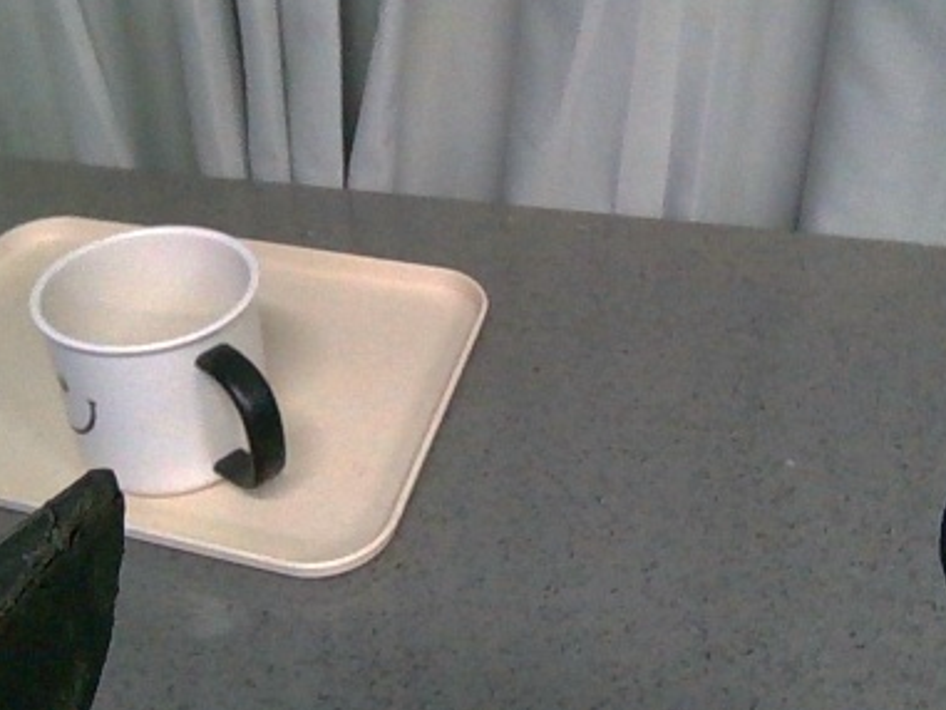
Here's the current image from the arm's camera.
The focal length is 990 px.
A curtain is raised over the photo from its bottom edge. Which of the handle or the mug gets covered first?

the handle

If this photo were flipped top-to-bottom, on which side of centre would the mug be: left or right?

left

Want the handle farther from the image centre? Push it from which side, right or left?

right

